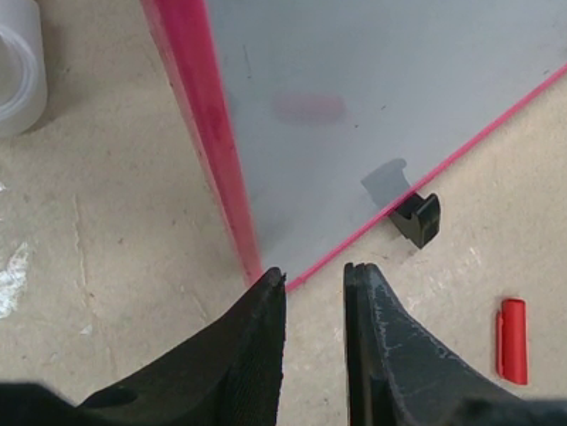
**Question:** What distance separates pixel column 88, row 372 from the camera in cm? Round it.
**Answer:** 26

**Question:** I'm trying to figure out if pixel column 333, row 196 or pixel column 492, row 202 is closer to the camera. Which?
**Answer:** pixel column 333, row 196

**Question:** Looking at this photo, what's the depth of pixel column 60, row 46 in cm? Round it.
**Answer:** 25

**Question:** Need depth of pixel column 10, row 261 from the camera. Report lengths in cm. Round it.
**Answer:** 25

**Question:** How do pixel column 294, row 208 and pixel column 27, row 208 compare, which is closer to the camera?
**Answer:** pixel column 294, row 208

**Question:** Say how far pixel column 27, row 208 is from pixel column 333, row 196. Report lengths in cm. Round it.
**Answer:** 13

